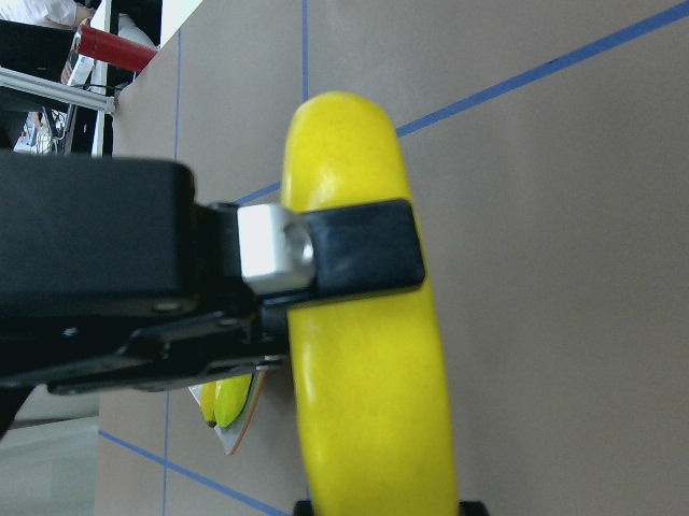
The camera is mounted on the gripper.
Find the distance between the spot at pixel x=529, y=98 and the camera. (in cm)
38.0
Find the distance between the spot at pixel x=19, y=328 and the camera. (in cm)
9.2
Find the distance between the spot at pixel x=664, y=124 and the camera. (in cm)
30.7
Find the distance between the spot at pixel x=548, y=362 and the camera. (in cm)
35.1
